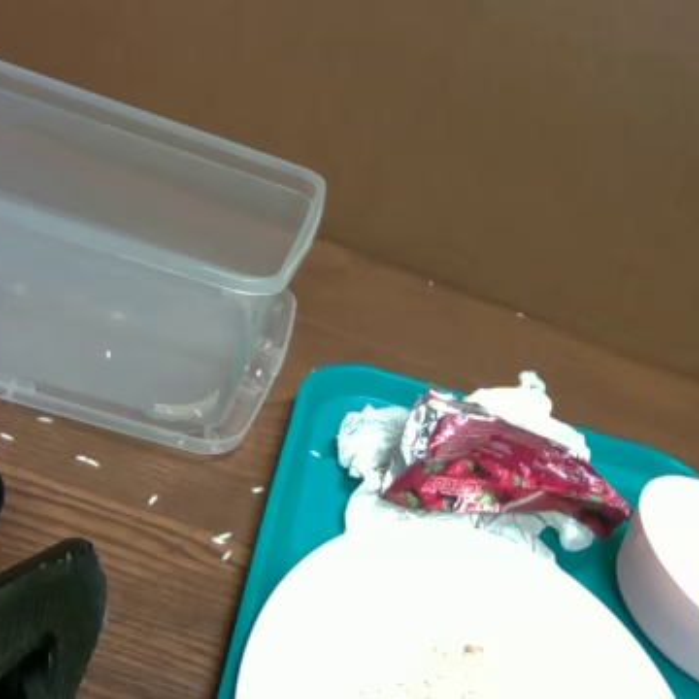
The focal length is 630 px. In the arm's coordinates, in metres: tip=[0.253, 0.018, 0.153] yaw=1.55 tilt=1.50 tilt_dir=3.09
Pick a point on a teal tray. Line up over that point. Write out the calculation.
Teal tray: pixel (313, 486)
Where the gripper would land: below the picture
Gap right in the picture ≈ 0.008 m
Gap up in the picture ≈ 0.185 m
Picture right, in the arm's axes = (cos(yaw), sin(yaw)) = (cos(1.55), sin(1.55)) = (0.021, 1.000)
Picture up, in the arm's axes = (-sin(yaw), cos(yaw)) = (-1.000, 0.021)
Move = gap right × picture right + gap up × picture up = 0.008 × (0.021, 1.000) + 0.185 × (-1.000, 0.021) = (-0.185, 0.012) m
New position = tip + move = (0.253, 0.018) + (-0.185, 0.012) = (0.068, 0.030) m
Distance to move = √((-0.185)² + 0.012²) = 0.185 m
Lined up to begin with (within 0.02 m)? 0.185 ≥ 0.02, so no
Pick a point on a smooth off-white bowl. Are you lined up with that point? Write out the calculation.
Smooth off-white bowl: pixel (692, 523)
Where the gripper would land: below the picture
Gap right in the picture ≈ 0.202 m
Gap up in the picture ≈ 0.177 m
Picture right, in the arm's axes = (cos(yaw), sin(yaw)) = (cos(1.55), sin(1.55)) = (0.021, 1.000)
Picture up, in the arm's axes = (-sin(yaw), cos(yaw)) = (-1.000, 0.021)
Move = gap right × picture right + gap up × picture up = 0.202 × (0.021, 1.000) + 0.177 × (-1.000, 0.021) = (-0.173, 0.206) m
New position = tip + move = (0.253, 0.018) + (-0.173, 0.206) = (0.080, 0.224) m
Distance to move = √((-0.173)² + 0.206²) = 0.269 m
Lined up (within 0.02 m)? 0.269 ≥ 0.02, so no
